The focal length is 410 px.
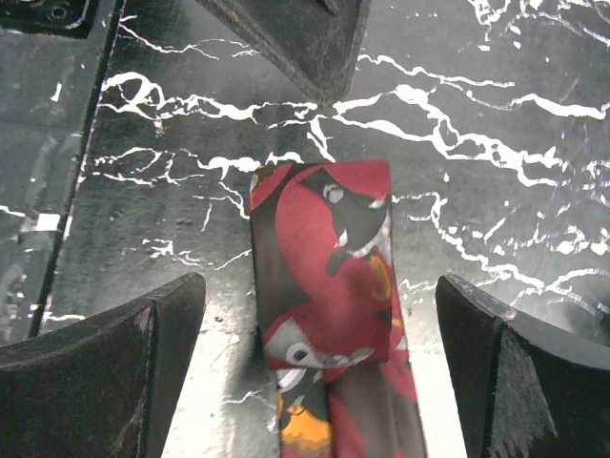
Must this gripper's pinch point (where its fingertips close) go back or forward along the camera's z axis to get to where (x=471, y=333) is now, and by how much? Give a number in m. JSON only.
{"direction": "back", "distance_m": 0.042}

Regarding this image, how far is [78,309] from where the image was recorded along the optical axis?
0.730ft

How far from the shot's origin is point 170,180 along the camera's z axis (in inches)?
9.44

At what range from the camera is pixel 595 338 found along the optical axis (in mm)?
219

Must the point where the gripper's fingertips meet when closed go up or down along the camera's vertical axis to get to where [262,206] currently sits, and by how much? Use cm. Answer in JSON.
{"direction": "up", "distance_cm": 2.9}

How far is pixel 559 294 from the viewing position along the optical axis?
226 mm

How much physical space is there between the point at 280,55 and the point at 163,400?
0.345 feet

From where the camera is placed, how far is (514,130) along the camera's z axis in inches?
9.85

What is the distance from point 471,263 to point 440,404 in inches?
3.09

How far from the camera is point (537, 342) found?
7.9cm

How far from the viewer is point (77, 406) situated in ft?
0.265

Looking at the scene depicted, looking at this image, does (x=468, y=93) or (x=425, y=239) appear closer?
(x=425, y=239)

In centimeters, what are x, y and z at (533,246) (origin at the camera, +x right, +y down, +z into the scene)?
(13.5, 1.0, 23.2)

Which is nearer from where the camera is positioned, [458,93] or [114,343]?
[114,343]

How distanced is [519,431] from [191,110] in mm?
232

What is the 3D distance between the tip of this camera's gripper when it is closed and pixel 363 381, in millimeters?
82

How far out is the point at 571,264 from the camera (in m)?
0.230

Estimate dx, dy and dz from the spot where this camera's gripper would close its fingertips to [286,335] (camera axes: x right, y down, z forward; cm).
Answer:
(-1.3, 2.6, 2.6)

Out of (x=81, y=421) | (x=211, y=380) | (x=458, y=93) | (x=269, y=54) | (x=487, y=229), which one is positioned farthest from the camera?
(x=458, y=93)

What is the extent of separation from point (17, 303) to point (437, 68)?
27.6 cm

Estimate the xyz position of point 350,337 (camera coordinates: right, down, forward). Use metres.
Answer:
(0.020, 0.046, 0.175)

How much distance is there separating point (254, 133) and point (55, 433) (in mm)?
196

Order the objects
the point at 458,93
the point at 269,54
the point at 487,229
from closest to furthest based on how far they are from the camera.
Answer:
the point at 269,54
the point at 487,229
the point at 458,93

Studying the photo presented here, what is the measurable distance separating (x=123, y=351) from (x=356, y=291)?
0.096m

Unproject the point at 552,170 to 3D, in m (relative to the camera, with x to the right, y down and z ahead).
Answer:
(0.154, -0.037, 0.244)

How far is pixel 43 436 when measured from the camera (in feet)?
0.236
